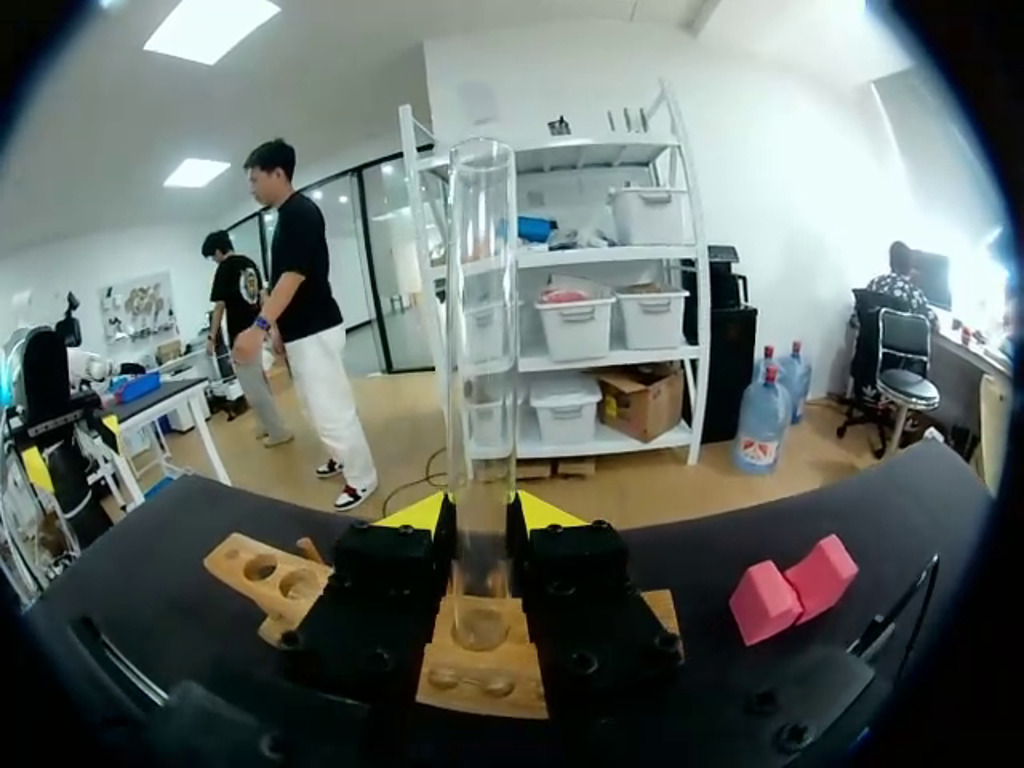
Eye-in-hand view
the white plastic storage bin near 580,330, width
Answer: My estimate is 257 millimeters.
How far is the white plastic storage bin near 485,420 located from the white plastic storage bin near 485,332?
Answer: Roughly 23 millimeters.
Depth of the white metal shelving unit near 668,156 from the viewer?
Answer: I'd estimate 1342 millimeters.
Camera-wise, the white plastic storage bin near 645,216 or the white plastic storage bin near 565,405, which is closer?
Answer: It's the white plastic storage bin near 645,216.
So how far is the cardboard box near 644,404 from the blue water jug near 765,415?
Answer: I get 592 millimeters.
